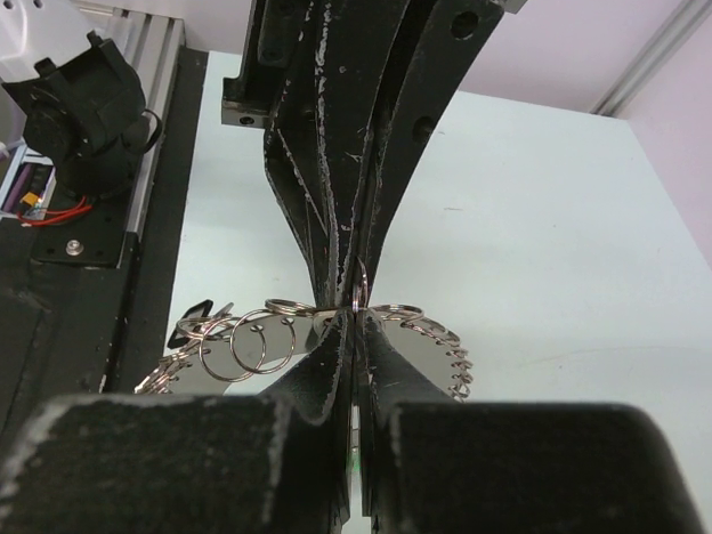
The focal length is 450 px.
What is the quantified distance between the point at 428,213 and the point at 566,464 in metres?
0.527

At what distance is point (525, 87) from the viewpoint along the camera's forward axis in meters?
0.765

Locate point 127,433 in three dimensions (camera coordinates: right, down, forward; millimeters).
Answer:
(-17, 12, 33)

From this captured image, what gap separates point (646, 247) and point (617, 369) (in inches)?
8.57

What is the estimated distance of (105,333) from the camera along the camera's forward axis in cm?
37.7

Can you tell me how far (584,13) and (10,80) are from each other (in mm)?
721

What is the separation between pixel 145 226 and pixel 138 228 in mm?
12

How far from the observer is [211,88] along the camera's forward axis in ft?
1.876

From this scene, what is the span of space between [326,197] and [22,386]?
33.0cm

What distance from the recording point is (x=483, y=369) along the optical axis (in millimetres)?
455

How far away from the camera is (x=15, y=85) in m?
0.337

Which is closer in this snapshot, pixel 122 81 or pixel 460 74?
pixel 460 74

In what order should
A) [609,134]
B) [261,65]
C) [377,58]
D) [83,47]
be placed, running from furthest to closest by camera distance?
1. [609,134]
2. [83,47]
3. [261,65]
4. [377,58]

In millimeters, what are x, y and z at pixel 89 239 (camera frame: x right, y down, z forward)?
(-248, -26, 413)

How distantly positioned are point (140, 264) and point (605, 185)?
0.641 m

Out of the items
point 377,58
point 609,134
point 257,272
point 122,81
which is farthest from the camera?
point 609,134

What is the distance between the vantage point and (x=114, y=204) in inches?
17.14

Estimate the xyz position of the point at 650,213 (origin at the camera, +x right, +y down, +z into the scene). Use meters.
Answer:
(0.440, -0.079, 0.657)

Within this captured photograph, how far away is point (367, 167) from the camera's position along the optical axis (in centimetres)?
15.4

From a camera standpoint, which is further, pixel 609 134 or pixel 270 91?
pixel 609 134

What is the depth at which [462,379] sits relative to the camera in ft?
0.724

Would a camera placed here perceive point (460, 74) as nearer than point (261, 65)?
Yes

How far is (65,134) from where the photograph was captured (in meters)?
0.357
